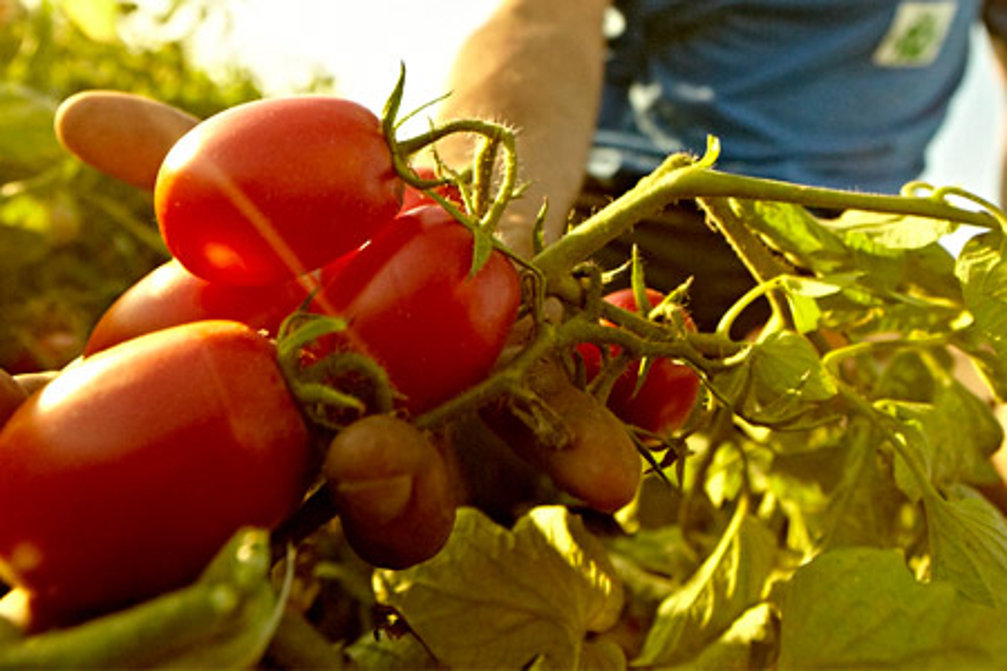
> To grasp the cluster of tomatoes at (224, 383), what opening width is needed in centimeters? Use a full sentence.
The physical width of the cluster of tomatoes at (224, 383) comes out to 11.7 cm.
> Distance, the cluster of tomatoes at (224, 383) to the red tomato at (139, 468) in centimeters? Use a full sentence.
The Euclidean distance from the cluster of tomatoes at (224, 383) to the red tomato at (139, 468) measures 2.4 cm.
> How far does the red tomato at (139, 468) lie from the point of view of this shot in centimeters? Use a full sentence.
Relative to the camera, the red tomato at (139, 468) sits at a depth of 26.4 cm.
